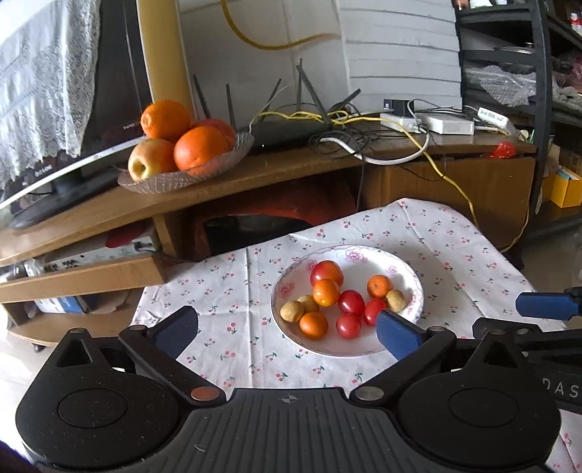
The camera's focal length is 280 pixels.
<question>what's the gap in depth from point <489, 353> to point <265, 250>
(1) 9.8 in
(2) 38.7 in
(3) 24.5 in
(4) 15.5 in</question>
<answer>4</answer>
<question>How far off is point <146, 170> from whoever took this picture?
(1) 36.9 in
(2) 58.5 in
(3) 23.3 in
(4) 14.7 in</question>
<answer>4</answer>
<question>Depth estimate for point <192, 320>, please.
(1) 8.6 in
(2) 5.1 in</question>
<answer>2</answer>
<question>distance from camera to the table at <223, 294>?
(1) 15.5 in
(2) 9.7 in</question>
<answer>1</answer>
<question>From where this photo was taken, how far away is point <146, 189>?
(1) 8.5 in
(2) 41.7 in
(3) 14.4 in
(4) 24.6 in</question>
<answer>3</answer>
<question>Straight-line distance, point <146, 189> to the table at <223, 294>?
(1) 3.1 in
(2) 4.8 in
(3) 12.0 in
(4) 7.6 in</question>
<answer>4</answer>
